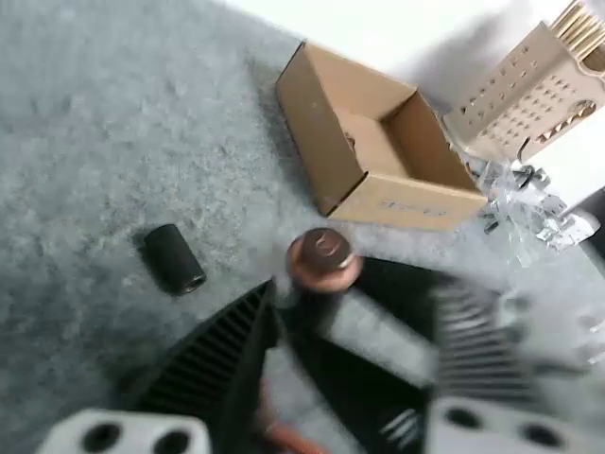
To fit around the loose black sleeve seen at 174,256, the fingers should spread 0.02 meters.
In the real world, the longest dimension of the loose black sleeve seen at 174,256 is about 0.04 meters.
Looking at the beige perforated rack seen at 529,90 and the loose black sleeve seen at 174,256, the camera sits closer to the loose black sleeve.
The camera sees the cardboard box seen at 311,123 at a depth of 0.33 meters.
